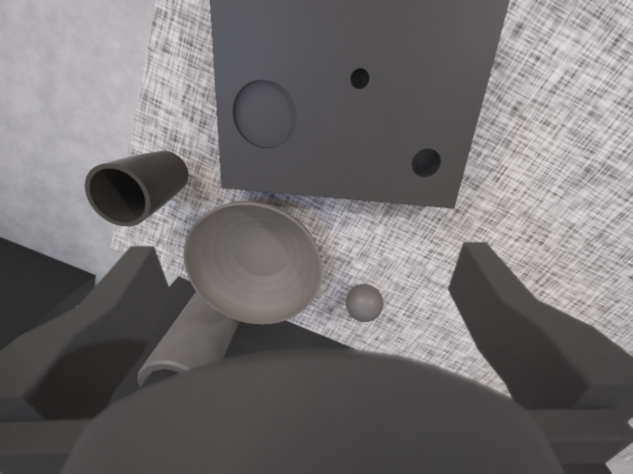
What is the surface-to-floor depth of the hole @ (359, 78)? roughly 0.9 inches
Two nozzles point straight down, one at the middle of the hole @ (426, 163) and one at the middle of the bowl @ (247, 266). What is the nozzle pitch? roughly 7.1 inches
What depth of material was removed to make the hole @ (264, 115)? roughly 0.2 inches
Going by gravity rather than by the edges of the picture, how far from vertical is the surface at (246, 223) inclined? roughly 67°
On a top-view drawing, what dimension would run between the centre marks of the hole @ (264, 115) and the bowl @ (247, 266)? roughly 5.5 inches
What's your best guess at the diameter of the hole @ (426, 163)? roughly 0.9 inches
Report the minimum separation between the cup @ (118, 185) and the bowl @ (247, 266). roughly 1.1 inches
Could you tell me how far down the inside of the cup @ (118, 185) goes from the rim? roughly 2.9 inches
